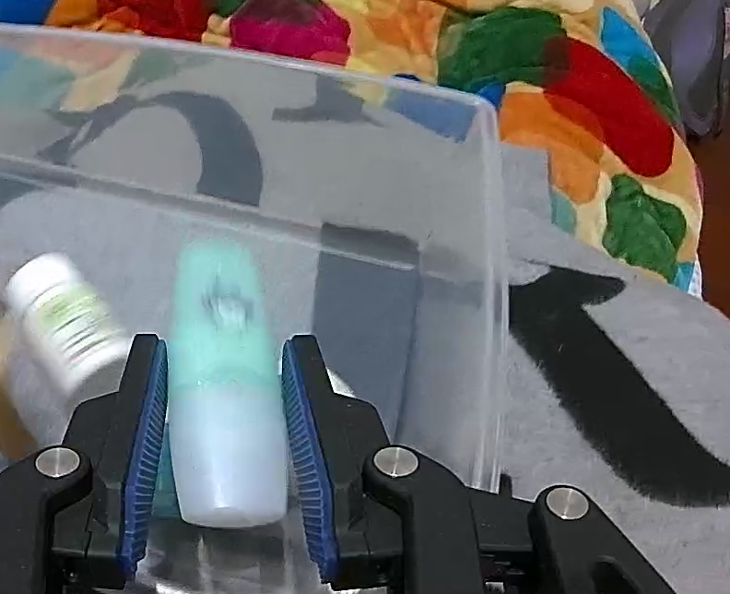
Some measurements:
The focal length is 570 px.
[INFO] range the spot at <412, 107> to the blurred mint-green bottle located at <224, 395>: 11 centimeters
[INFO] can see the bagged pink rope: no
